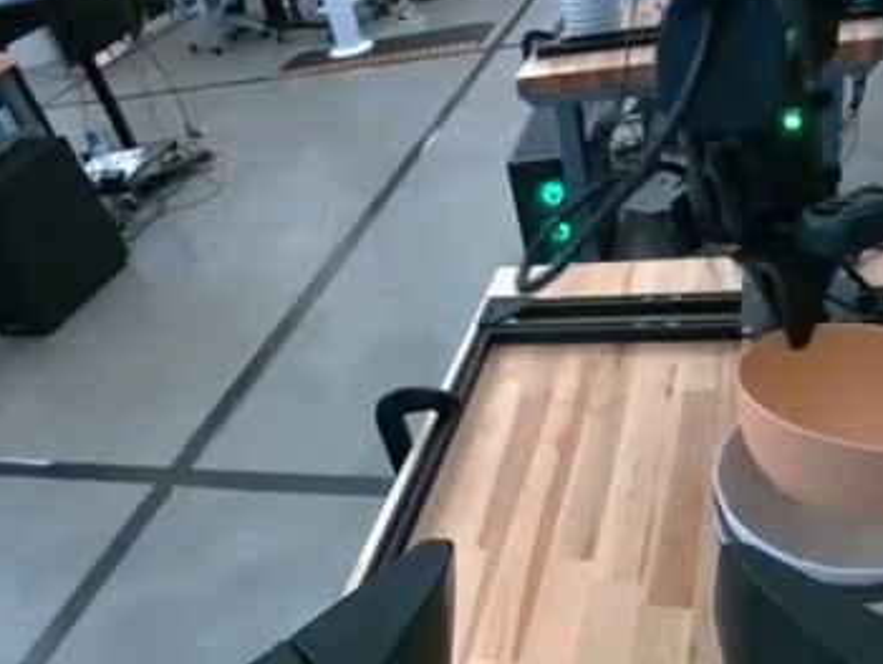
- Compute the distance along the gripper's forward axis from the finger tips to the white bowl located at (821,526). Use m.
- About 0.323 meters along the axis.
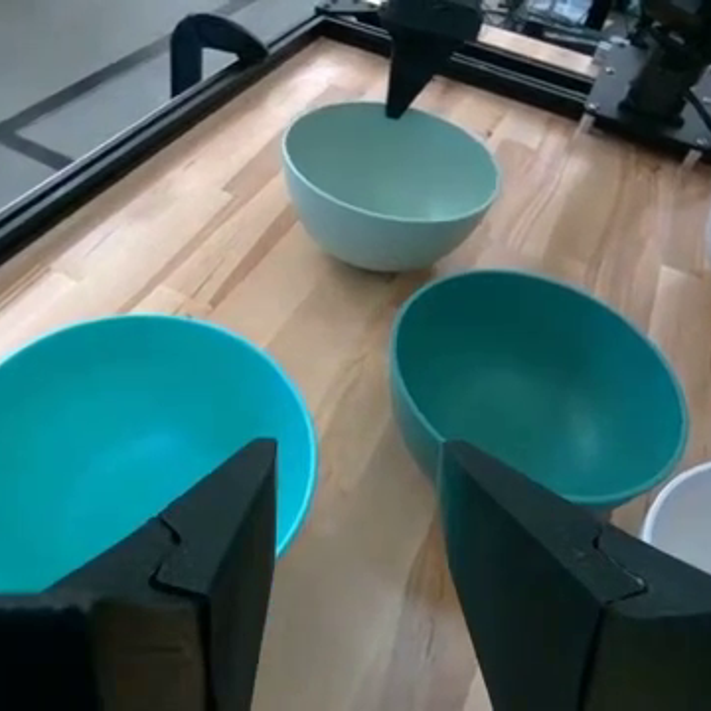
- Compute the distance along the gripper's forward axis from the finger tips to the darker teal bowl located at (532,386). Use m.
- About 0.255 meters along the axis.
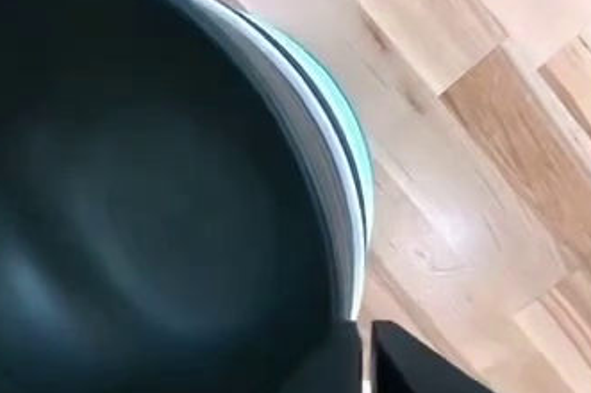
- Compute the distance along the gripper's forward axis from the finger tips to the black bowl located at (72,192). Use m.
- About 0.088 meters along the axis.
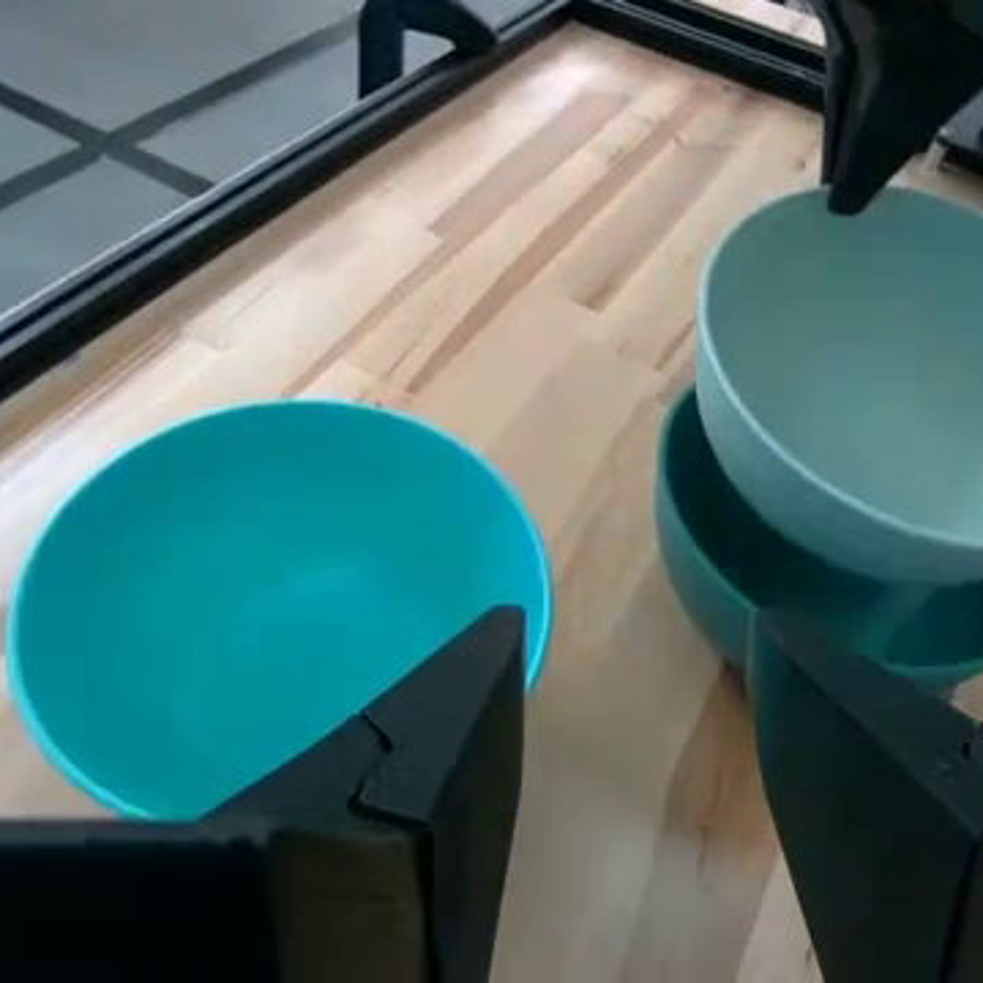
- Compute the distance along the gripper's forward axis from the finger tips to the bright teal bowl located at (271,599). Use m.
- About 0.185 meters along the axis.
